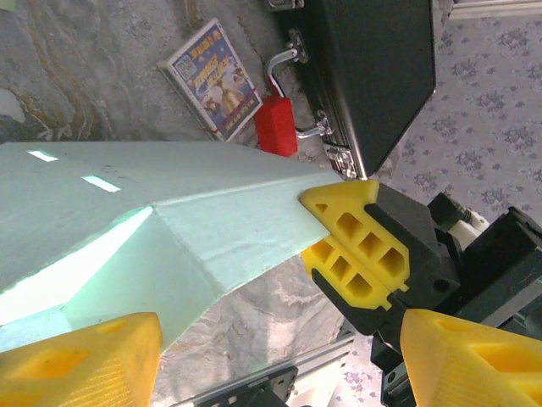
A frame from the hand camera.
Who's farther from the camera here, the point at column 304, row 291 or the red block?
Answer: point at column 304, row 291
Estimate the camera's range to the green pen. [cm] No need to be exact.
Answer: can't see any green pen
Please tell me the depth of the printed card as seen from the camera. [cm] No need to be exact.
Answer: 28
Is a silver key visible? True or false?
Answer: false
